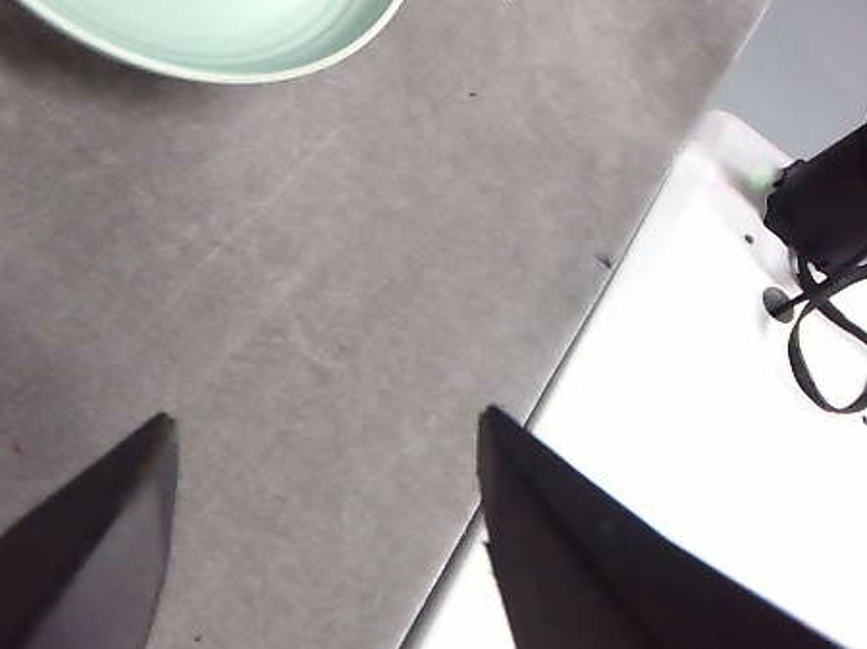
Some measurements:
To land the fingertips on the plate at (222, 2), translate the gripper 5.1 centimeters left, 2.7 centimeters up and 30.9 centimeters forward.
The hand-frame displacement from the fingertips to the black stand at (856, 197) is 25.9 centimeters right, 6.8 centimeters down and 30.8 centimeters forward.
